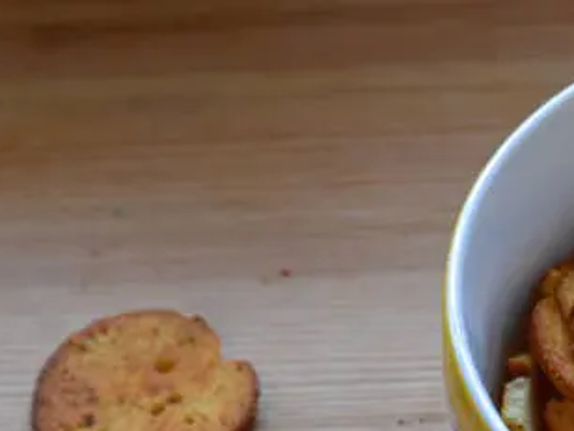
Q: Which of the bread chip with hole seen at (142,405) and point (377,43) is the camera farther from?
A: point (377,43)
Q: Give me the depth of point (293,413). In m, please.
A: approx. 0.454 meters
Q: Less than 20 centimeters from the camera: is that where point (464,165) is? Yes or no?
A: no
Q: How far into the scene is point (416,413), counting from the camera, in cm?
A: approx. 45.4 centimeters
